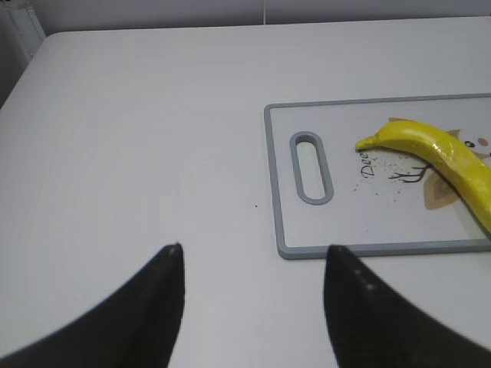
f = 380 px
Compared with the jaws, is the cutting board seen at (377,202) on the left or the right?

Right.

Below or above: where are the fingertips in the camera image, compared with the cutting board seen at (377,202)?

Below.

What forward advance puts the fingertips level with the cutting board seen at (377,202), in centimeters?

26.5 cm.

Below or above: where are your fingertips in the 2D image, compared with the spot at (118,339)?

Above.

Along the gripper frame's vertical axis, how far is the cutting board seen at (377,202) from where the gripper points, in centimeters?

Down by 9.8 cm.

